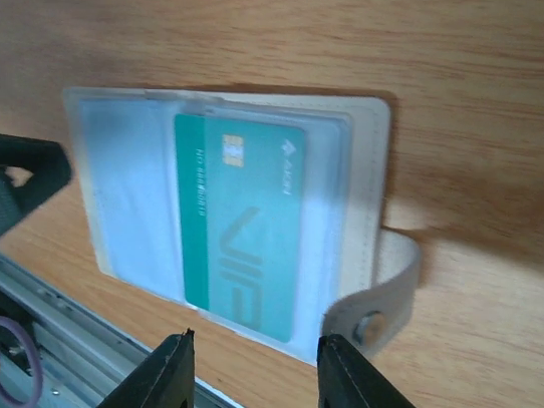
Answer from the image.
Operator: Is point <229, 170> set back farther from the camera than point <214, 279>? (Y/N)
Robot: N.
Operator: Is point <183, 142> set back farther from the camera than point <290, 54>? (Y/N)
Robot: Y.
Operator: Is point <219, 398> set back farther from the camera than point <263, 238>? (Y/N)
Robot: Y.
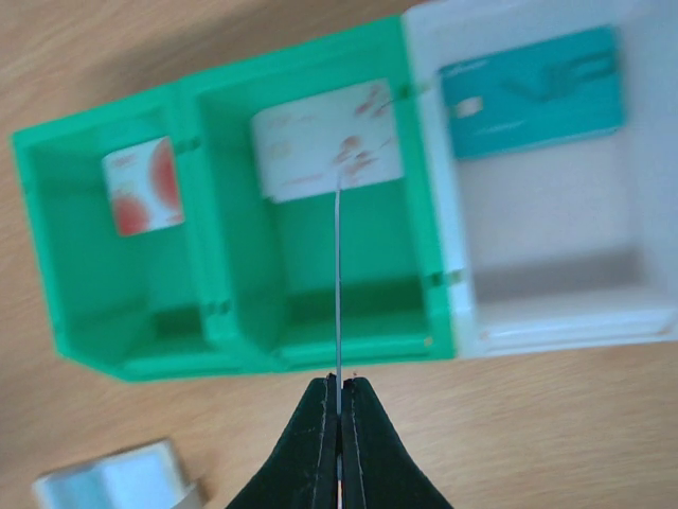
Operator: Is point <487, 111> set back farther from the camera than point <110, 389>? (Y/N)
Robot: N.
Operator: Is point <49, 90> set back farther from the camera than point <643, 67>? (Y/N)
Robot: Y.
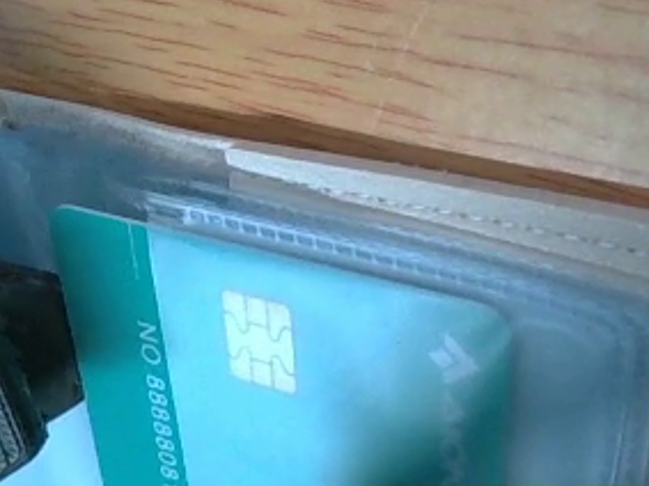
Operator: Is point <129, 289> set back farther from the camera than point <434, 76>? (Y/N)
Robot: Y.
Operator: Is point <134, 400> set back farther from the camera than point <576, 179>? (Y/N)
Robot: Y.
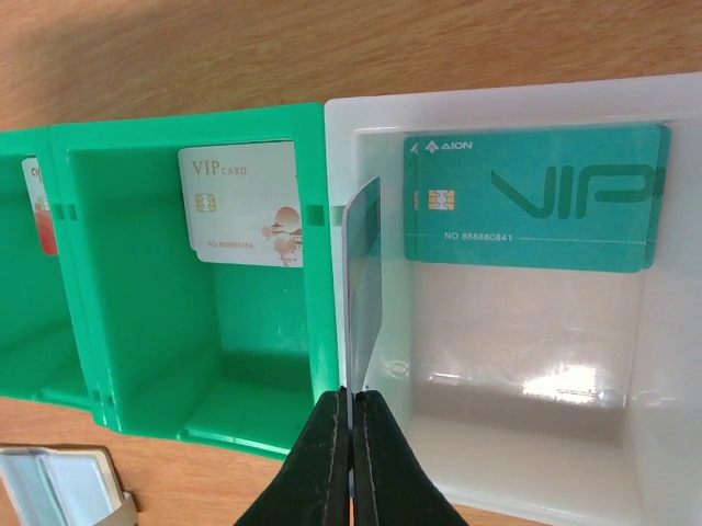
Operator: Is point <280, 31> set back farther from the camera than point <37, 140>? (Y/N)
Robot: Y.
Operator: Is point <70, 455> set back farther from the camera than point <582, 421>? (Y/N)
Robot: Y.
